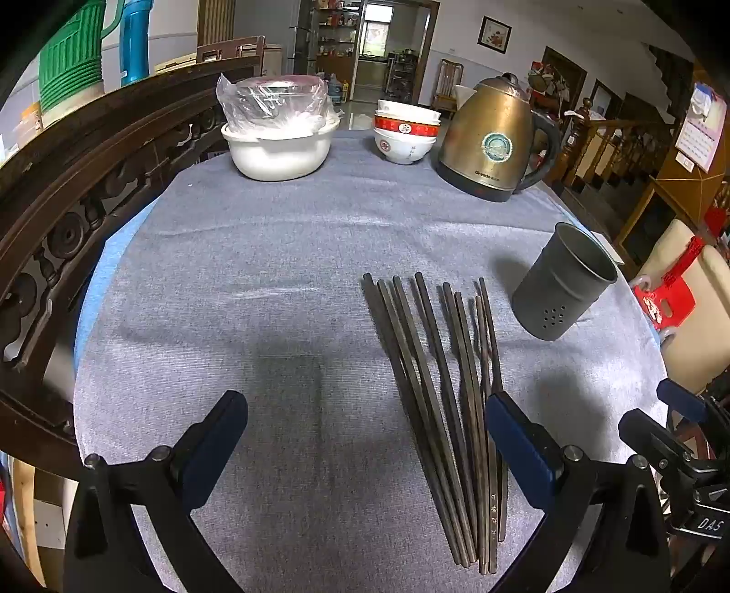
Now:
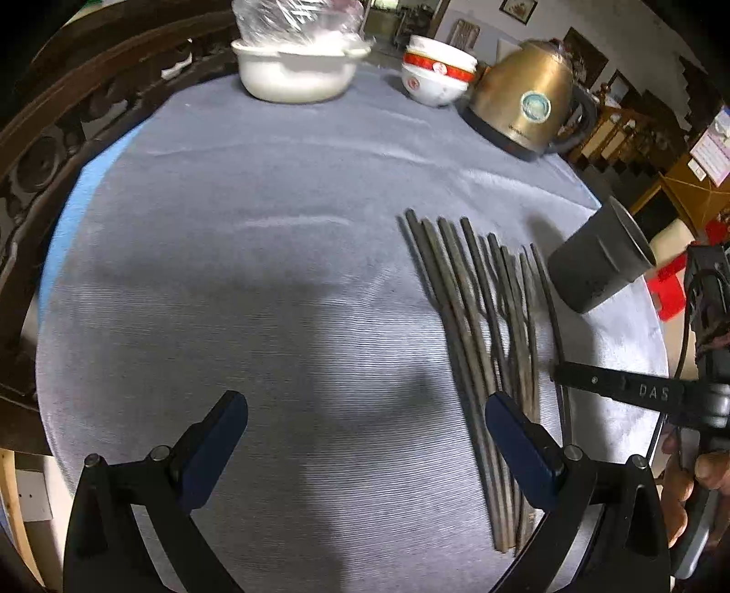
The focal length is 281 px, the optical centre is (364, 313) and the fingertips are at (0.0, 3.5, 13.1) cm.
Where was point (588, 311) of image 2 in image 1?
[559, 337]
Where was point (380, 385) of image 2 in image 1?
[340, 419]
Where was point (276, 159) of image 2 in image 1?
[260, 238]
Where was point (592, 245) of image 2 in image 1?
[547, 276]
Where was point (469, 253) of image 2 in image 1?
[421, 304]
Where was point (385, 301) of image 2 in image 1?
[344, 352]
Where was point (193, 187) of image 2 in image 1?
[195, 265]
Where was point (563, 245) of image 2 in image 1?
[523, 279]
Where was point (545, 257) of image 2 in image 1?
[509, 294]
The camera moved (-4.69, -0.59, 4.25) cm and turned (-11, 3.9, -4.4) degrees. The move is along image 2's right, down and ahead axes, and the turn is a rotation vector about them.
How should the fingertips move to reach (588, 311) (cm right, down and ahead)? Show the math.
Same point in image 1: (559, 337)
Lens distortion: too large to triangulate
Estimated depth ~ 22.9 cm
Right of the camera ~ 24.0 cm
Down from the camera ~ -0.2 cm
From the fingertips = (right, down, depth) - fingertips = (24.0, -0.2, 22.9) - (0.0, 3.5, 13.1) = (24.0, -3.7, 9.8) cm
Between the fingers? no
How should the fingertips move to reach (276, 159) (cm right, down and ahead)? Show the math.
Same point in image 1: (260, 238)
Lens distortion: too large to triangulate
Estimated depth ~ 22.7 cm
Right of the camera ~ -8.3 cm
Down from the camera ~ -14.5 cm
From the fingertips = (right, down, depth) - fingertips = (-8.3, -14.5, 22.7) - (0.0, 3.5, 13.1) = (-8.3, -18.0, 9.6) cm
Between the fingers? no
